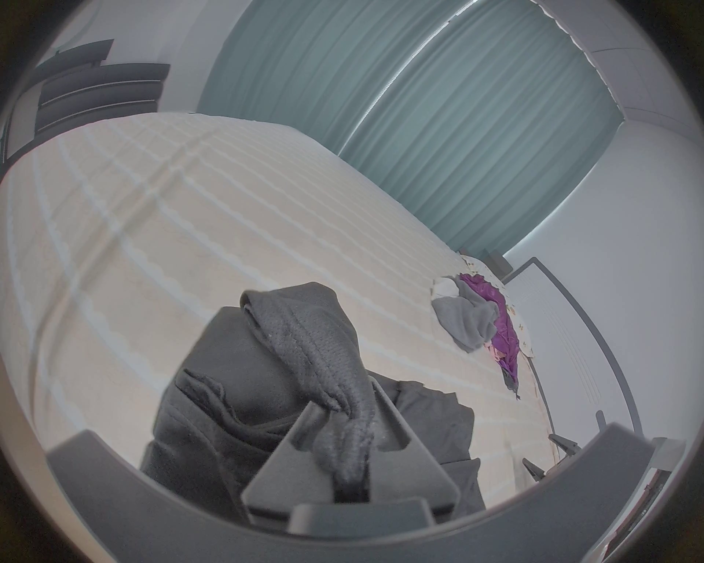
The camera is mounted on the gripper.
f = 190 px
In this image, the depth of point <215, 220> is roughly 22.9 centimetres.
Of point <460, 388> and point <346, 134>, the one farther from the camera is point <346, 134>.
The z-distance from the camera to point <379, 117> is 110.3 centimetres.
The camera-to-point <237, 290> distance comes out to 19.3 centimetres.
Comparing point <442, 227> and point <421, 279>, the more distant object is point <442, 227>.
